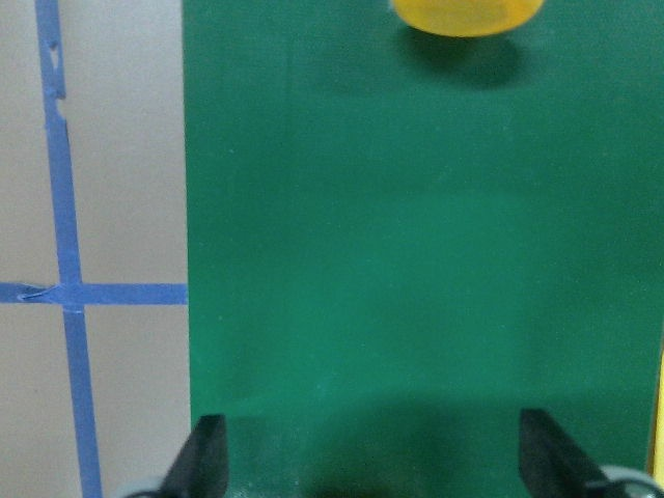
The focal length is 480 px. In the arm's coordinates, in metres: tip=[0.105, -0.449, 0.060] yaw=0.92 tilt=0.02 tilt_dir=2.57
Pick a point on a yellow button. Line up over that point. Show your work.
Yellow button: pixel (448, 18)
Where the gripper would land: (369, 422)
Error right in the image: about 0.023 m
Error up in the image: about 0.123 m
Image right, in the arm's axes = (cos(yaw), sin(yaw)) = (cos(0.92), sin(0.92)) = (0.606, 0.796)
Image up, in the arm's axes = (-sin(yaw), cos(yaw)) = (-0.796, 0.606)
Move = error right * image right + error up * image up = 0.023 * (0.606, 0.796) + 0.123 * (-0.796, 0.606) = (-0.084, 0.093) m
Target = tip + move = (0.105, -0.449) + (-0.084, 0.093) = (0.021, -0.356) m
Distance to move = sqrt((-0.084)^2 + 0.093^2) = 0.125 m
Lined up before moving (within 0.02 m)? 0.125 >= 0.02, so no
